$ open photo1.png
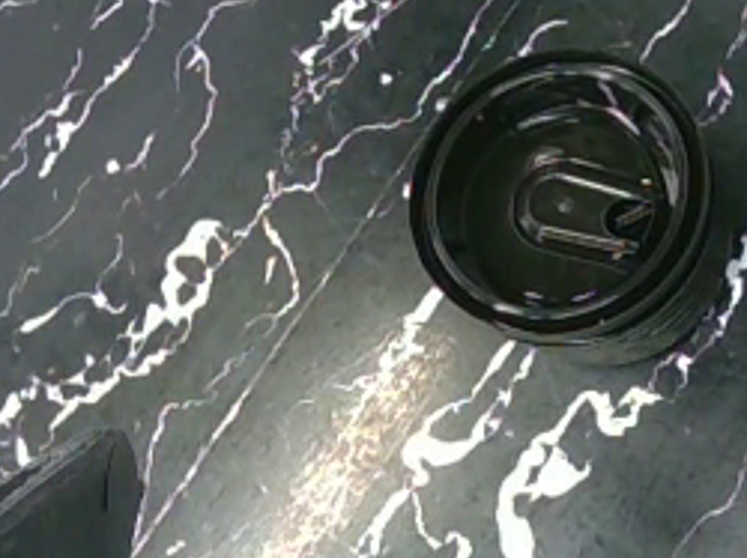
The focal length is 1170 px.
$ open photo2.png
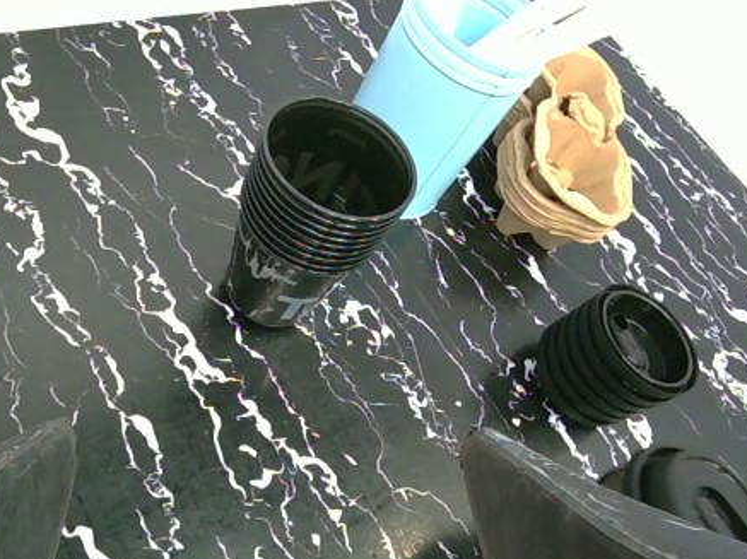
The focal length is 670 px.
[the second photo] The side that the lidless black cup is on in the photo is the right.
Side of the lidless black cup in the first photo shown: right.
